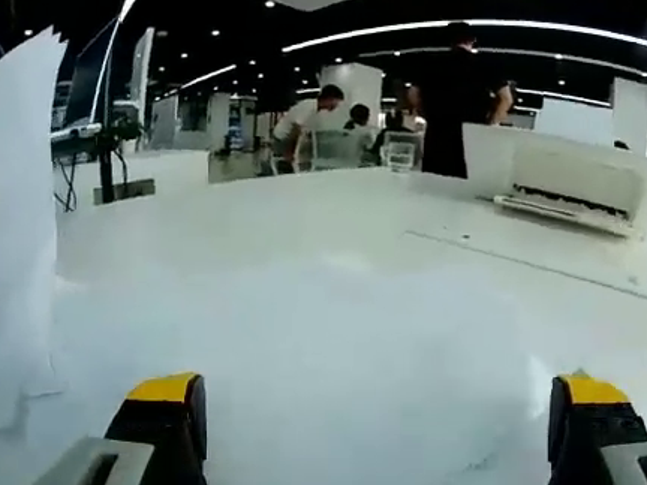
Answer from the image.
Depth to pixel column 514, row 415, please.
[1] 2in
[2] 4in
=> 2
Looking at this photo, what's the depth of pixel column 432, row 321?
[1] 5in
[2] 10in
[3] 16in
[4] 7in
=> 4
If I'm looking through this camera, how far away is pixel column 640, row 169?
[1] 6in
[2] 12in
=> 2
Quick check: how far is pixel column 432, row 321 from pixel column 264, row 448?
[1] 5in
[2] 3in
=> 1
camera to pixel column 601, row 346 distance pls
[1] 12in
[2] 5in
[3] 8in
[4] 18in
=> 2
